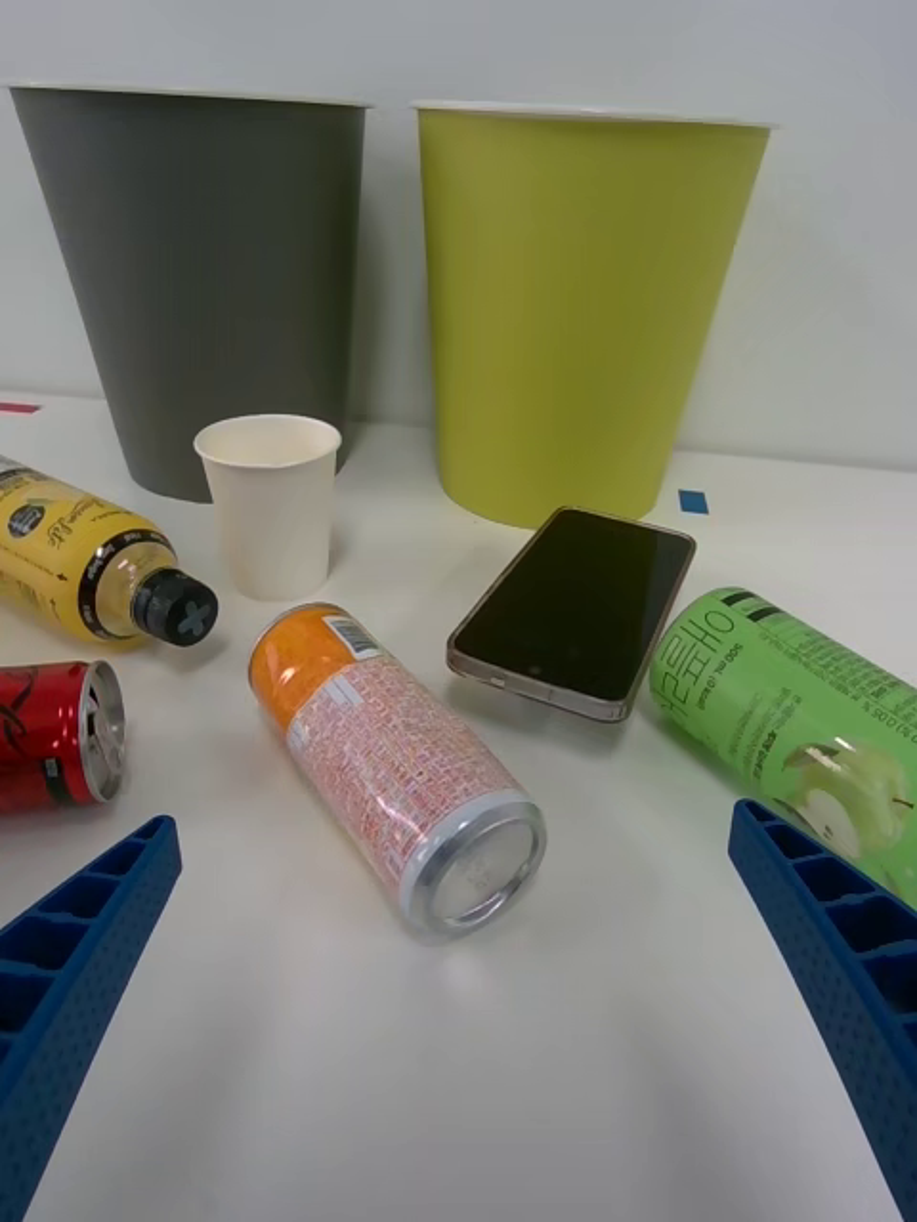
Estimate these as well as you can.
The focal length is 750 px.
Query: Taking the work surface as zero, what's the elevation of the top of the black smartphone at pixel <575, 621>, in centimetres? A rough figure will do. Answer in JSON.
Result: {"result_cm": 4}
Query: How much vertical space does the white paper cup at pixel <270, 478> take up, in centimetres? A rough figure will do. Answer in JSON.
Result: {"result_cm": 8}
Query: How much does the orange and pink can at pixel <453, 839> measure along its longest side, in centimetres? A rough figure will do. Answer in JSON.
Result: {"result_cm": 14}
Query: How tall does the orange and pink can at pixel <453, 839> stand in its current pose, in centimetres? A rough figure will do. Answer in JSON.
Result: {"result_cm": 5}
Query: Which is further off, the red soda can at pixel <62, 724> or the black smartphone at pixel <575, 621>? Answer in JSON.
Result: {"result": "black smartphone"}
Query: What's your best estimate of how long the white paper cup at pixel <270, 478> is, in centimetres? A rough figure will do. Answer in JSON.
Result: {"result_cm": 10}
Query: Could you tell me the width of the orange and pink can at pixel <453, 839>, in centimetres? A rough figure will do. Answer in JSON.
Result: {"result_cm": 5}
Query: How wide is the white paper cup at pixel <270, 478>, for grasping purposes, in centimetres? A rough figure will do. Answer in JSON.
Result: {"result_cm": 6}
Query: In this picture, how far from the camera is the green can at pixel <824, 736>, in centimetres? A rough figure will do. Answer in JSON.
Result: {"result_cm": 25}
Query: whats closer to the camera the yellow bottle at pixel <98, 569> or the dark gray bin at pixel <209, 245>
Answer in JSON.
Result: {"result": "yellow bottle"}
